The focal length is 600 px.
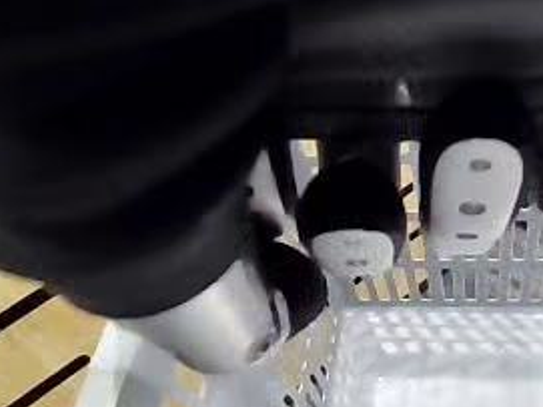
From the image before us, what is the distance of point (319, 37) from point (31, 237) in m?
0.04

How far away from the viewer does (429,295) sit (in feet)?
1.25

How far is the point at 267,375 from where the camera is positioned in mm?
280

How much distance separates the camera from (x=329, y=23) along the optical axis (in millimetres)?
77

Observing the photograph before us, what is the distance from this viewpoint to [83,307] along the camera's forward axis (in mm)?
77

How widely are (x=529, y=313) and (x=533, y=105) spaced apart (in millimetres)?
327

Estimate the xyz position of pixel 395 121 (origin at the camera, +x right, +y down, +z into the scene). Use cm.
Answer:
(1.8, -1.2, 8.7)

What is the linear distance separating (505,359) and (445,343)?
3.8 cm

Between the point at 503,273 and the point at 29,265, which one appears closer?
the point at 29,265

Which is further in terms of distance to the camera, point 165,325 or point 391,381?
point 391,381

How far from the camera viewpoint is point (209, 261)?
0.07 meters

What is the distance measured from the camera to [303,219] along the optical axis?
3.79 inches

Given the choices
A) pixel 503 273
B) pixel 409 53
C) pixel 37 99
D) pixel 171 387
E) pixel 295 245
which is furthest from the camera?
pixel 503 273

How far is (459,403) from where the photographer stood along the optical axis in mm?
347

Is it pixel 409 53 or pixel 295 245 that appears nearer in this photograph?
pixel 409 53

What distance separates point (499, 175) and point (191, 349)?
0.05 m

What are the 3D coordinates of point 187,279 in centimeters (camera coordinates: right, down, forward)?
(-1.0, 0.9, 7.5)

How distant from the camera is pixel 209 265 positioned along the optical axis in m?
0.08

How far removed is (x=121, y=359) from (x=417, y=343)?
0.24 metres

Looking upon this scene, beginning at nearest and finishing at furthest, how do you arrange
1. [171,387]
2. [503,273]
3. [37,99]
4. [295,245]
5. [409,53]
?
[37,99]
[409,53]
[295,245]
[171,387]
[503,273]

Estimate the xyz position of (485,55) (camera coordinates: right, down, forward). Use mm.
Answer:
(27, -18, 75)

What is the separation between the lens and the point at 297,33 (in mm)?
78
